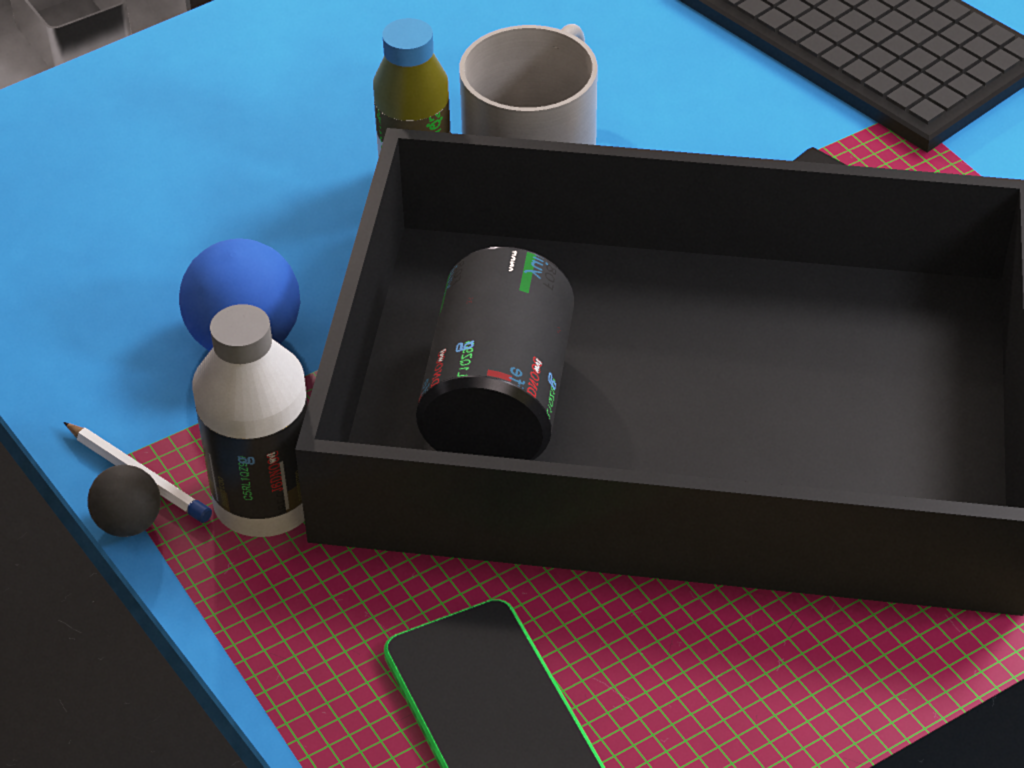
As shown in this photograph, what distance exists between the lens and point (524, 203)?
129.9cm

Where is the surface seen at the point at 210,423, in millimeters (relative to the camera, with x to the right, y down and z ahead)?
(-155, 20, 1107)

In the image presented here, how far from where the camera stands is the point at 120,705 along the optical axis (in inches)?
74.18

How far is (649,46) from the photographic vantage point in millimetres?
1456

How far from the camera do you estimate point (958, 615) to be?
1.119 metres

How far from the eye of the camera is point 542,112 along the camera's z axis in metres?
1.280

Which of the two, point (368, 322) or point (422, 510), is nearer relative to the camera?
point (422, 510)

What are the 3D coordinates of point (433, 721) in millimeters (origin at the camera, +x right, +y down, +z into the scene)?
(-39, 168, 1068)

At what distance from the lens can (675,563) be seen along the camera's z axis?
44.39 inches

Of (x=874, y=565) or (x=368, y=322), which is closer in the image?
(x=874, y=565)

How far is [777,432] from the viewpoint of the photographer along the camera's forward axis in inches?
47.46

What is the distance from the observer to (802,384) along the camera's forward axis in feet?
4.039

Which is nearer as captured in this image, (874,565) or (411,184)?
(874,565)

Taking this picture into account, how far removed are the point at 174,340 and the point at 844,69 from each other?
475mm

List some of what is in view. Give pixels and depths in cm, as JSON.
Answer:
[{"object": "pencil", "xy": [124, 459], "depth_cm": 119.1}]

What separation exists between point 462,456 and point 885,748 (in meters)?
0.257

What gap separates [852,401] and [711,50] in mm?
334

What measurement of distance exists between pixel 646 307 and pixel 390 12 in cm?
34.0
